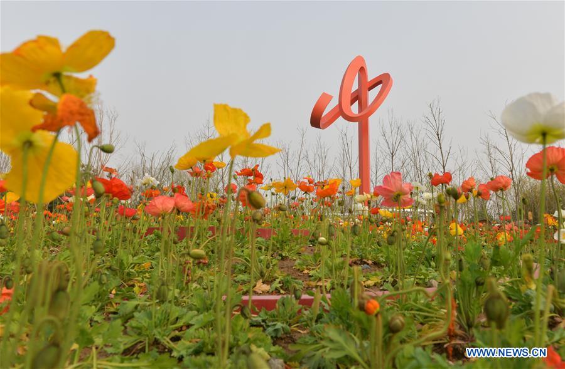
Depth to the pink poppy flower near (x=395, y=191), please. Measure in mm. Answer in JSON.
Answer: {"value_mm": 748}
What's the camera's distance to the yellow flower petal near (x=36, y=168) (mm)? Answer in JSON.
Answer: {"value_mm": 330}
How far is the yellow poppy flower near (x=230, y=139) from where the picture was taken (mm)? Answer in JSON.
Answer: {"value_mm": 344}
Find the depth of the spot at (x=7, y=59). Measure in mm. Answer in JSON.
Answer: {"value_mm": 275}
